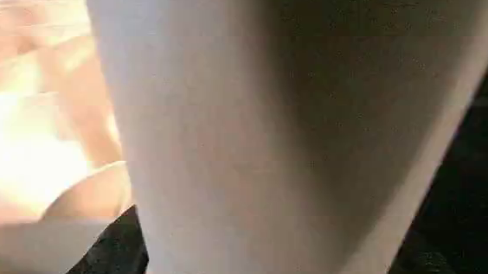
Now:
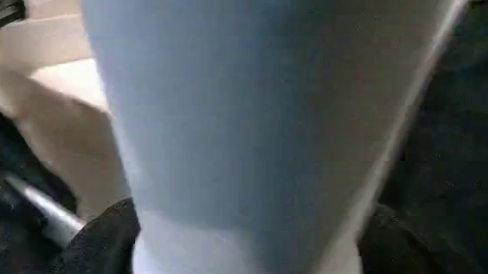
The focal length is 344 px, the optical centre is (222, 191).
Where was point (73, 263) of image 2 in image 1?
on the gripper
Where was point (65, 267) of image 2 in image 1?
on the gripper
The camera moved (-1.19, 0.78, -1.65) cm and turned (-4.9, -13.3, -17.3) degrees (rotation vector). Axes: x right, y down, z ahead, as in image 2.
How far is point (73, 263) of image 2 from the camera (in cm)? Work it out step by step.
In image 1: it moves with the camera, so can't triangulate
Estimated depth ≈ 7.5 cm
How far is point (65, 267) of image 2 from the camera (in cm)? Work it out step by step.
In image 1: it moves with the camera, so can't triangulate
Estimated depth ≈ 7.4 cm
